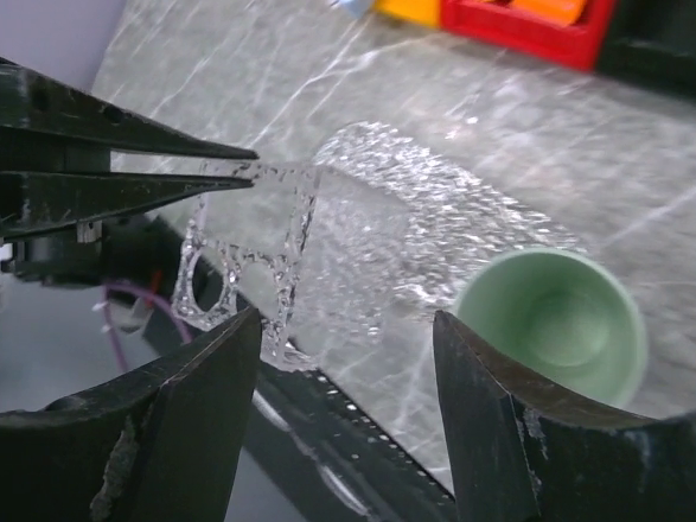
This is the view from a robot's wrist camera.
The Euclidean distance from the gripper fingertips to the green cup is two hundred thirty-four millimetres.
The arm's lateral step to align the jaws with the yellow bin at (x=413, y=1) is forty-three millimetres right.
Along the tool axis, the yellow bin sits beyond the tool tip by three hundred eleven millimetres.
